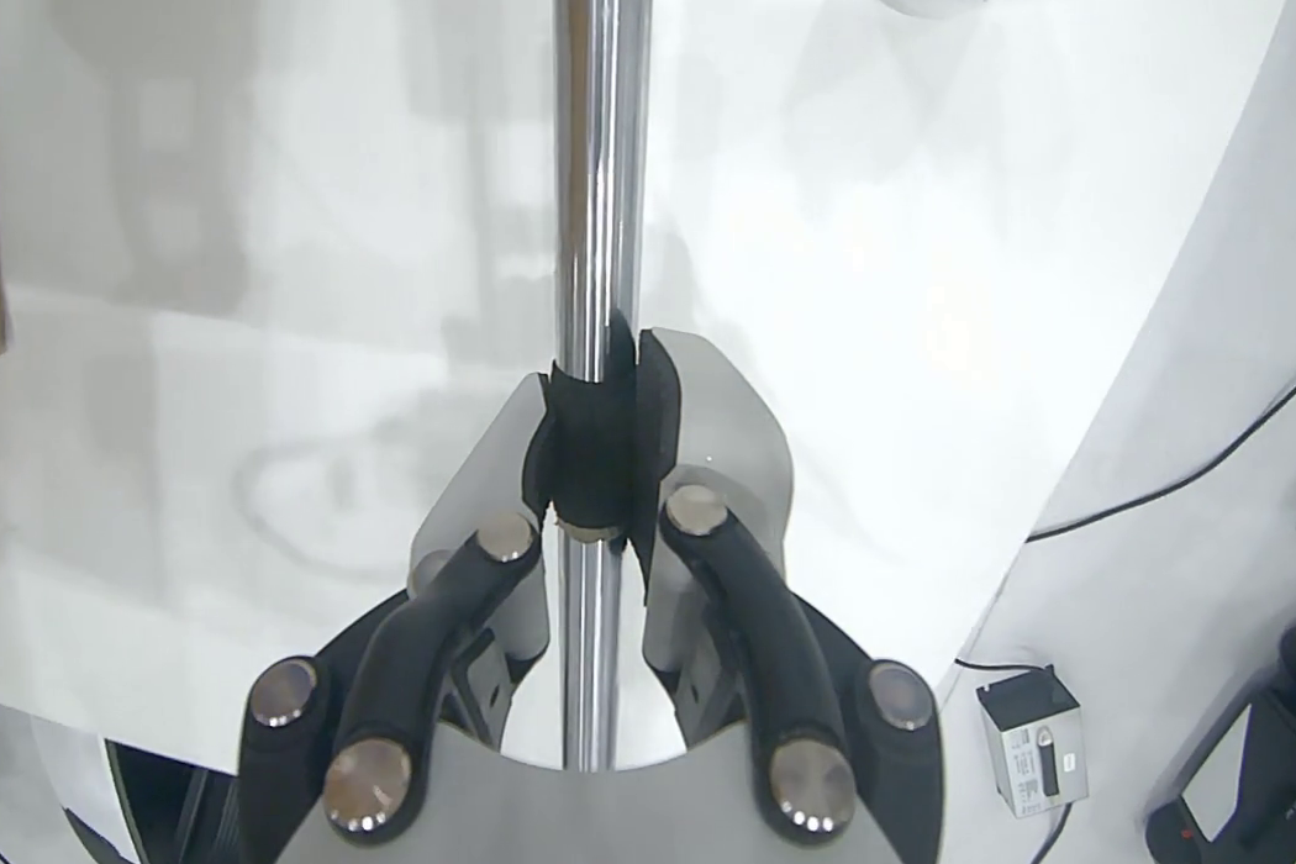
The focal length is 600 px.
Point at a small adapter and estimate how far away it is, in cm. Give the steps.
Location: (1032, 762)
Opposite edges: (989, 750), (1082, 730)
Size in pixels = sqrt((1082 - 989)^2 + (750 - 730)^2) = 95 px
True size: about 13.9 cm
Distance = focal length * true size / size in pixels = 600 * 13.9 / 95 = 87.8 cm
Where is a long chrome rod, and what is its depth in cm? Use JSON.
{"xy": [600, 67], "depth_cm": 9.5}
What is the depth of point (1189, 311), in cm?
75.6
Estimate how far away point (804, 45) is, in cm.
15.8
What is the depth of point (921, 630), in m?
0.211
